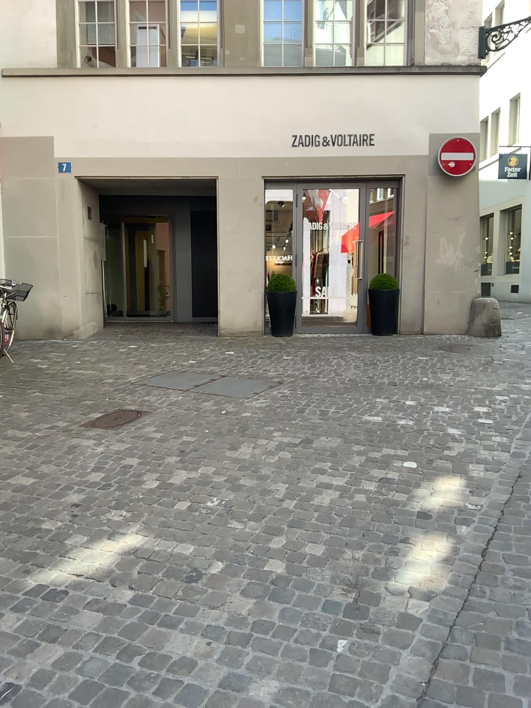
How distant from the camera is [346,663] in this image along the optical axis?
1965 mm

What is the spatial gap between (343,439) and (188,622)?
7.17 ft

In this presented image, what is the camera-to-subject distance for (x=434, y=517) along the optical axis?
9.84ft

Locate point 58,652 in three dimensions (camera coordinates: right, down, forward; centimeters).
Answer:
(-73, 105, 206)

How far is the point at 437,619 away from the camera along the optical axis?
2.18 metres

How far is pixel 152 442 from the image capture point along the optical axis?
418cm

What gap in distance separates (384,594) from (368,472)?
1264 mm

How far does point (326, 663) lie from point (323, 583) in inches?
18.4

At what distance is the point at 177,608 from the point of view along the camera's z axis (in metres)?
2.28

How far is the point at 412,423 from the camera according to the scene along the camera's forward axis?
4512 mm

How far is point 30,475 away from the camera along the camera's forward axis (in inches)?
143

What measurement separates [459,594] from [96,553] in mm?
1588

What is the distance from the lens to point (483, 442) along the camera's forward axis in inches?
159

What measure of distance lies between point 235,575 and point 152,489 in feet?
3.45

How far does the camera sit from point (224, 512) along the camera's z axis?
3094 millimetres

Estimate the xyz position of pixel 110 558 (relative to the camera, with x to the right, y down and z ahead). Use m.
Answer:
(-0.70, 0.93, 2.65)

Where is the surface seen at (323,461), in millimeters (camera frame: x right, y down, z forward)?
(365, 704, 3764)
